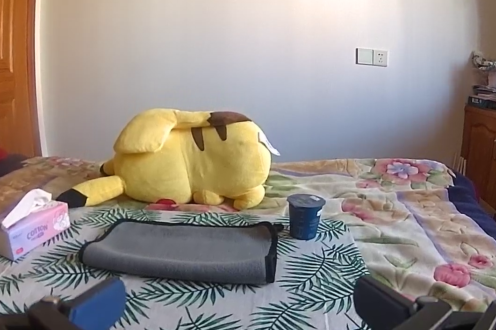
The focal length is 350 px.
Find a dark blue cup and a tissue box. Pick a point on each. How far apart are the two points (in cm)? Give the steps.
Dark blue cup: at (305, 208), depth ≈ 58.4 cm
Tissue box: at (12, 242), depth ≈ 48.0 cm
Offset in the image plane ≈ 49.2 cm
Depth offset = 58.4 − 48.0 = 10.4 cm
Total distance = √(offset in the image plane² + depth offset²) = √(49.2² + 10.4²) = 50.3 cm
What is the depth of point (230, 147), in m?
0.79
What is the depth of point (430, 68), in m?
1.57
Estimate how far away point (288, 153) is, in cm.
182.9
